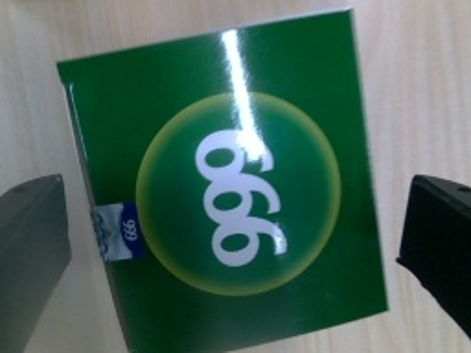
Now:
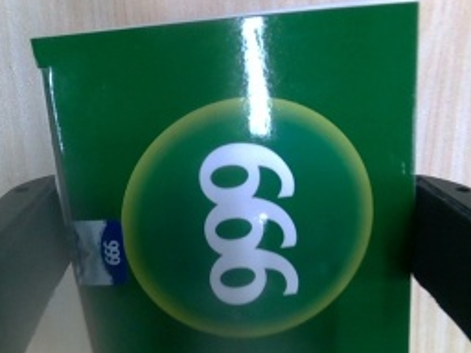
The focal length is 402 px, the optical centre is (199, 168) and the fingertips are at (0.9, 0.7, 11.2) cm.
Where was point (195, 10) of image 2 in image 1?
[180, 34]
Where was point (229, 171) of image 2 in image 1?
[219, 153]
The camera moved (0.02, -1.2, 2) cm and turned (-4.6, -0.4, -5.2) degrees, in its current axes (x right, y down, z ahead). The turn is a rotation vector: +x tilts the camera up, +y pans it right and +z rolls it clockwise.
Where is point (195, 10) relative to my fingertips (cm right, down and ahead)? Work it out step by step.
Match in image 1: (180, 34)
Lens distortion: small, but there's too little parallax to triangulate reliably
Depth by eye ≈ 15.0 cm
Right of the camera = (x − centre x) × depth / focal length = (195 − 199) × 15.0 / 402 = -0.1 cm
Down from the camera = (y − centre y) × depth / focal length = (10 − 168) × 15.0 / 402 = -5.9 cm
Offset = (right, down, depth) − fingertips = (-0.1, -5.9, 15.0) − (0.9, 0.7, 11.2) = (-1.0, -6.6, 3.8) cm
Between the fingers? no
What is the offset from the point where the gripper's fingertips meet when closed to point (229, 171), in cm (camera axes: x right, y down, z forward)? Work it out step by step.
Match in image 1: (219, 153)
Lens distortion: small
Without the rotation = (219, 153) rotated by (4.6, 0.4, 5.2) degrees = (225, 123)
Disparity in y = 123 − 171 = -48 px
Pixels from centre = 123 − 168 = -45 px
Depth = (focal length × move down − pixels from centre × move ahead) / disparity = (402 × (-1.2) − (-45) × 2) / (-48) = (-482.4 − (-90)) / (-48) = -392.4 / (-48) = 8.2 cm
Right of the camera = (x − centre x) × depth / focal length = (229 − 199) × 8.2 / 402 = 0.6 cm
Down from the camera = (y − centre y) × depth / focal length = (171 − 168) × 8.2 / 402 = 0.1 cm
Offset = (right, down, depth) − fingertips = (0.6, 0.1, 8.2) − (0.9, 0.7, 11.2) = (-0.3, -0.6, -3.0) cm
Between the fingers? maybe
